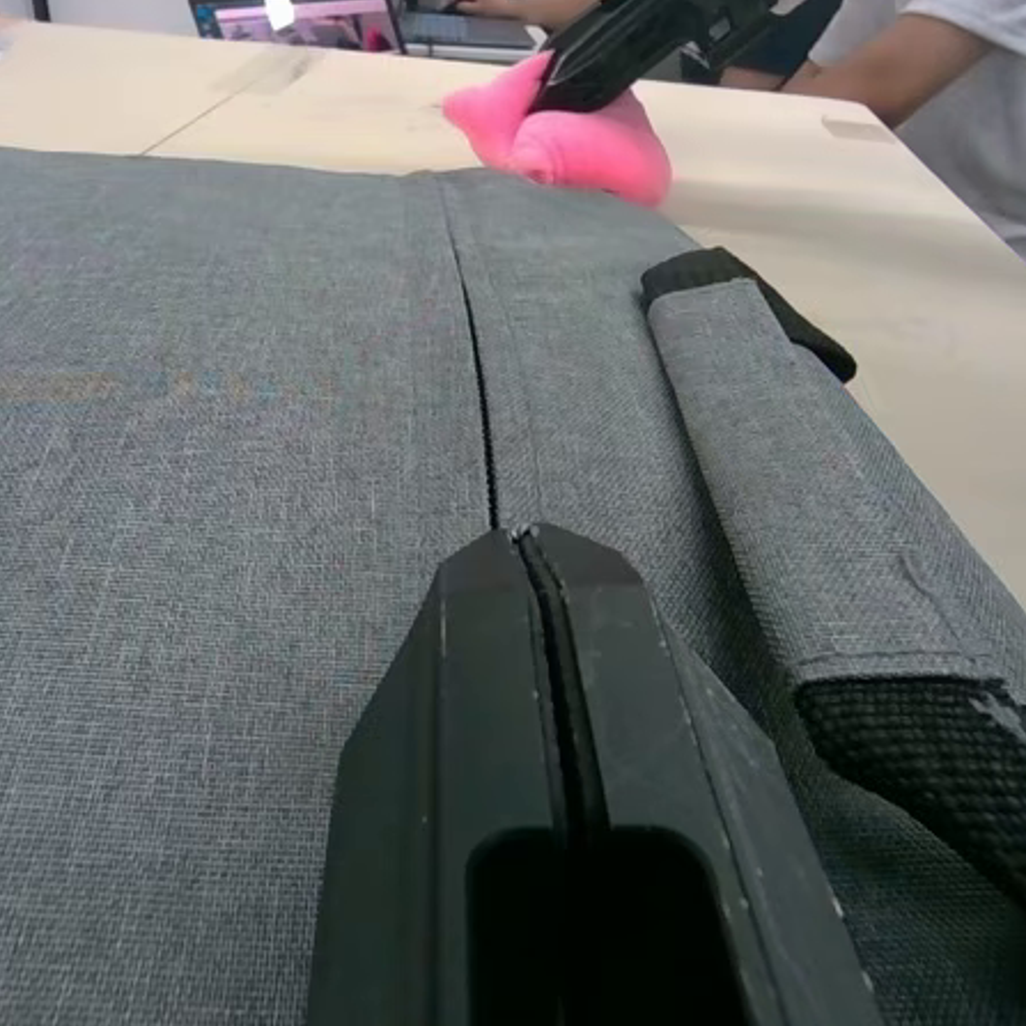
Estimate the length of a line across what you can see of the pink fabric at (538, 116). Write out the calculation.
Physical size ≈ 8.4 cm
Opposite edges: (462, 92), (665, 156)
Apparent size = √((665 − 462)² + (156 − 92)²) = 213 px
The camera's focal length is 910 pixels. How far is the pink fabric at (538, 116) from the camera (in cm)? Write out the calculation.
Distance = focal length × physical size / apparent size = 910 × 8.4 / 213 = 35.9 cm
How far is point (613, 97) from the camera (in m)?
0.346
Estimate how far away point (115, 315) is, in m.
0.163
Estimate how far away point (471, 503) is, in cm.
11.9
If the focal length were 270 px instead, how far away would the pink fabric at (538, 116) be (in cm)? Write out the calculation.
Distance = focal length × physical size / apparent size = 270 × 8.4 / 213 = 10.6 cm
